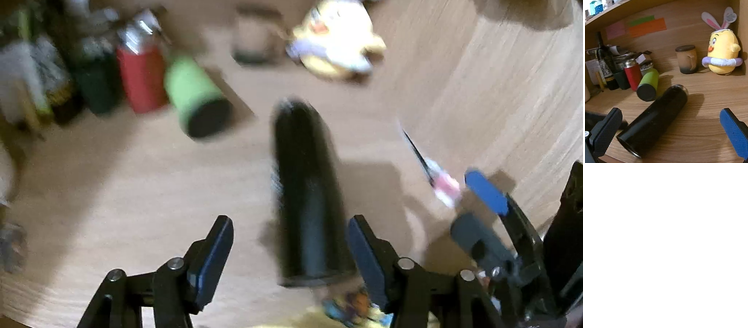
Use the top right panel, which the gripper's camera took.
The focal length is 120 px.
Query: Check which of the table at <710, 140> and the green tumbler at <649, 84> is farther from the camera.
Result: green tumbler
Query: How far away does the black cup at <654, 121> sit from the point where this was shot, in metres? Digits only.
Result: 0.217
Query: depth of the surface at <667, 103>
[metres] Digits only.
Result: 0.260
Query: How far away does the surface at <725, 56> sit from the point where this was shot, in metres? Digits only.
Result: 0.359
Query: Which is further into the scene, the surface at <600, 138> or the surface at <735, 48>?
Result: surface at <735, 48>
